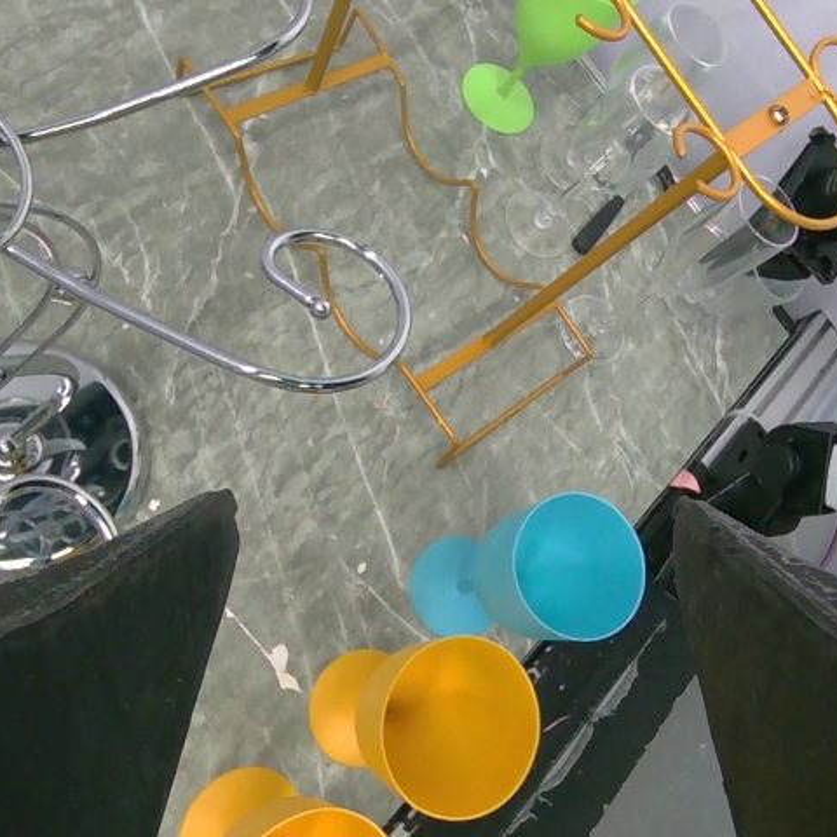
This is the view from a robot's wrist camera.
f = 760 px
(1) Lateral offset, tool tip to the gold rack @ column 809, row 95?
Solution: right: 150 mm
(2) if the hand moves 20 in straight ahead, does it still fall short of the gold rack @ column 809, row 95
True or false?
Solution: false
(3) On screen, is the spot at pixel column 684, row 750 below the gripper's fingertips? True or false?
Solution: true
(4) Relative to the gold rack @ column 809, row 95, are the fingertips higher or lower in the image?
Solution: lower
